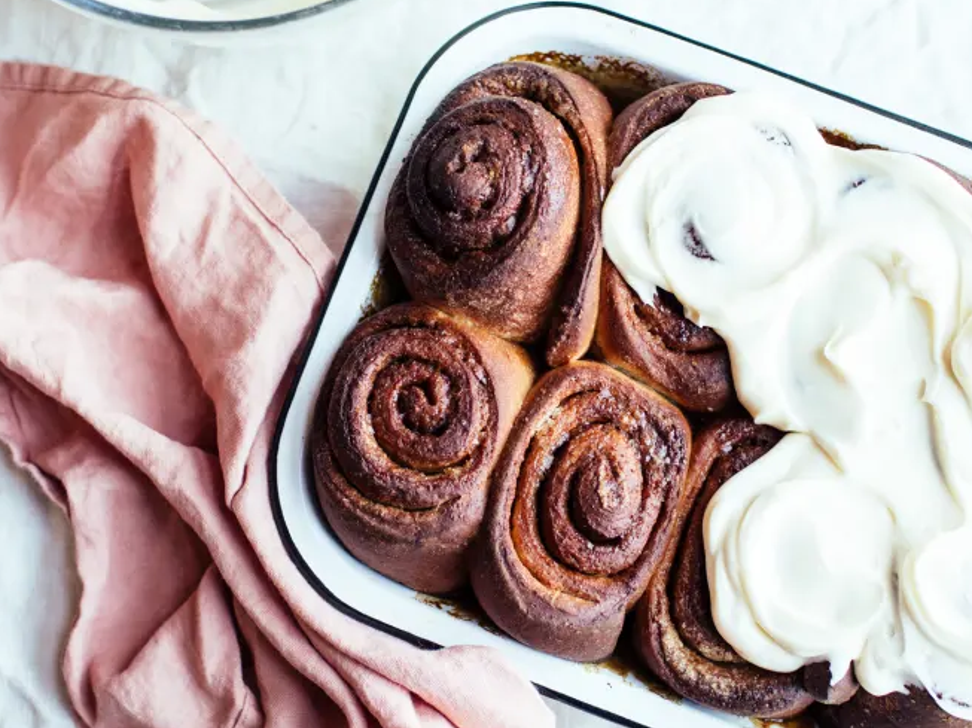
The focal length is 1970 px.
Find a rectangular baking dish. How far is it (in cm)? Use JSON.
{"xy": [628, 688], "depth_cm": 74.9}
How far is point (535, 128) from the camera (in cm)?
73.0
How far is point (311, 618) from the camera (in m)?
0.766
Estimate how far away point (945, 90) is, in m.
0.864
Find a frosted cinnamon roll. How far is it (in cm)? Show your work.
Position in the image: (660, 316)
Endpoints: (645, 96), (678, 402)
Span in pixels = sqrt((678 - 645)^2 + (402 - 96)^2) = 308 px
Actual span ≈ 11.6 cm
Depth = focal length * actual span / span in pixels = 1970 * 11.6 / 308 = 74.2 cm
